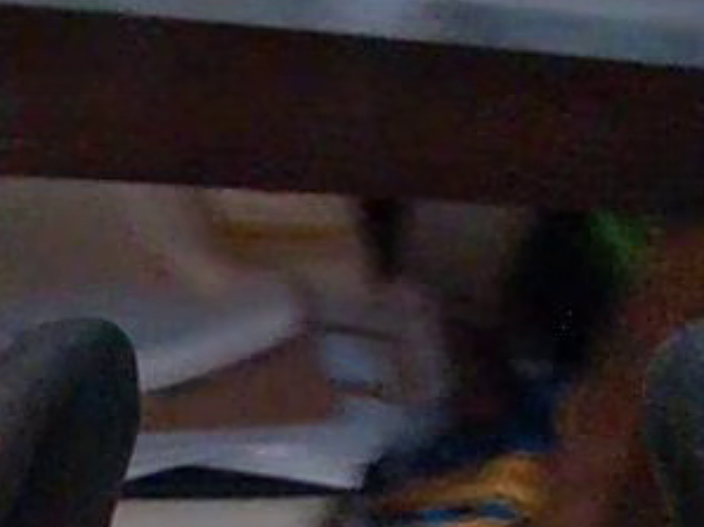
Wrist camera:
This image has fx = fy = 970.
The distance from the camera to the spot at pixel x=8, y=128 comes out to thirty-five centimetres.
From the lens, the spot at pixel x=339, y=433 is about seventy-nine centimetres away.
In camera coordinates, the spot at pixel x=225, y=88 has a depth of thirty-five centimetres.
In camera coordinates, the spot at pixel x=10, y=138 has a depth of thirty-five centimetres.
